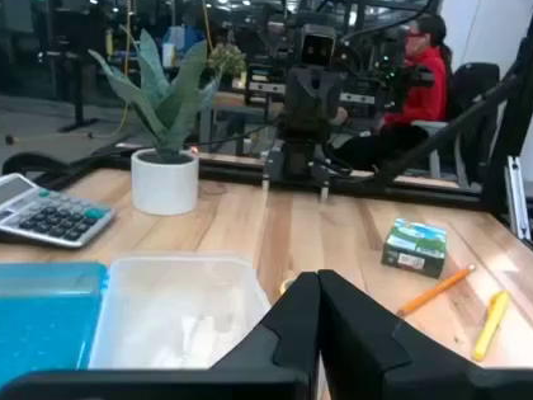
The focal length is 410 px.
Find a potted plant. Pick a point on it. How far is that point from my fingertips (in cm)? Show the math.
Where the fingertips would meet: pixel (315, 289), depth: about 11.0 cm
Potted plant: pixel (166, 103), depth: about 54.2 cm
Ahead = object depth - fingertip depth = 54.2 - 11.0 = 43.2 cm
Right of the fingertips: about -15.5 cm
Down from the fingertips: about -16.9 cm
Straight-line distance = sqrt(ahead^2 + right^2 + down^2) = sqrt(43.2^2 + (-15.5)^2 + (-16.9)^2) = 48.9 cm
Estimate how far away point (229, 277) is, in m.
0.43
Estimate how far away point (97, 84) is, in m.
4.57
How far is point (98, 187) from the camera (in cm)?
67.0
